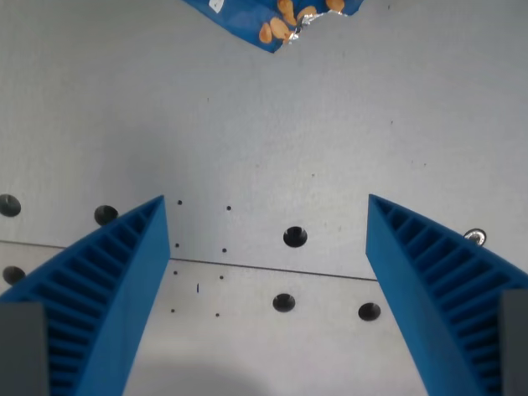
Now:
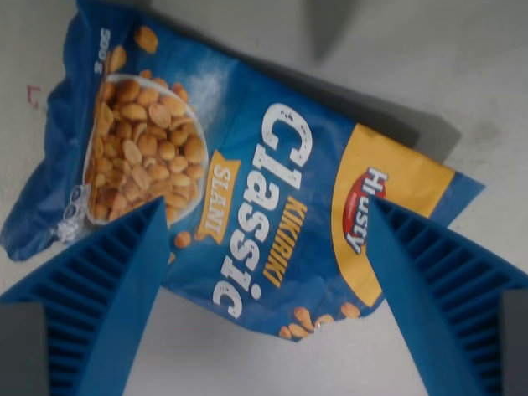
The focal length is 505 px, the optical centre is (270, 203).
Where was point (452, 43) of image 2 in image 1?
out of view
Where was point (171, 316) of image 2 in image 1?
[150, 24]
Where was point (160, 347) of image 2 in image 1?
[136, 61]
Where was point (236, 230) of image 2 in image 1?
out of view
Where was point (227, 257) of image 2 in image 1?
out of view
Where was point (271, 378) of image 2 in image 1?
[245, 114]
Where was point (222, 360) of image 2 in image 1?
[198, 86]
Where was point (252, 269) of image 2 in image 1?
out of view
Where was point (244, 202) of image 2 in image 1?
out of view
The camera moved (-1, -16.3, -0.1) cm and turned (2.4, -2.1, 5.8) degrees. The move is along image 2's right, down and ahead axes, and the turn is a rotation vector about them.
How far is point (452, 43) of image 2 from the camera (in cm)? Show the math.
Same point in image 1: out of view, so can't triangulate
Estimated depth ≈ 26.3 cm
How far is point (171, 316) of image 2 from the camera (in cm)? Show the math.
Same point in image 1: (150, 24)
Lens distortion: small
Corrected for the turn = (150, 24) rotated by (-2.4, 2.1, -5.8) degrees = (155, 61)
Shift in y = 61 - 316 = -255 px
Pixels from centre = 61 - 203 = -142 px
Depth = (focal length × move down - pixels from centre × move ahead) / shift = (505 × (-16.3) - (-142) × (-0.1)) / (-255) = (-8231.5 - 14.2) / (-255) = -8245.7 / (-255) = 32.3 cm
